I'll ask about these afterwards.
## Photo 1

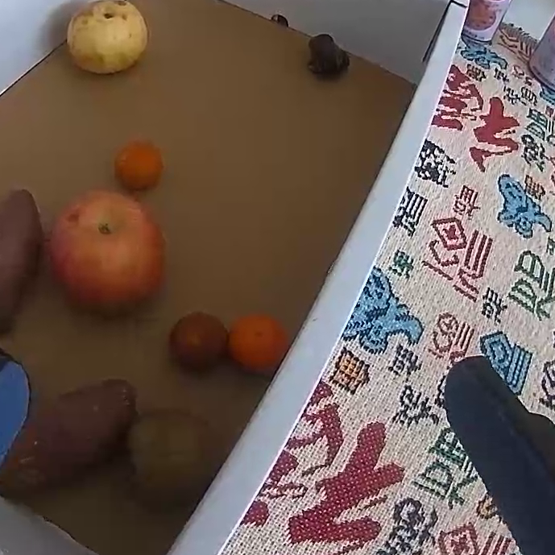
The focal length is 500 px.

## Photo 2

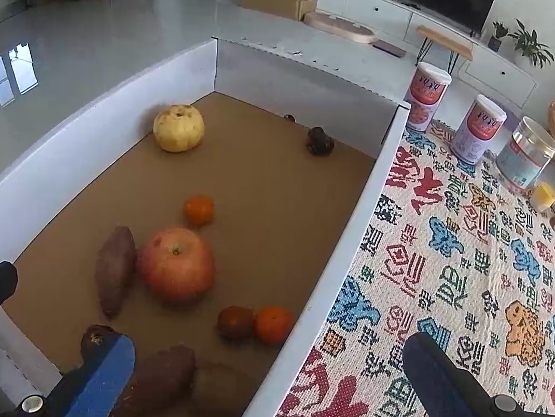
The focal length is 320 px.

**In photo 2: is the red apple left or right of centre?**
Left

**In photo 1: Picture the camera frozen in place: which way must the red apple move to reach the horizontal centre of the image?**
Right

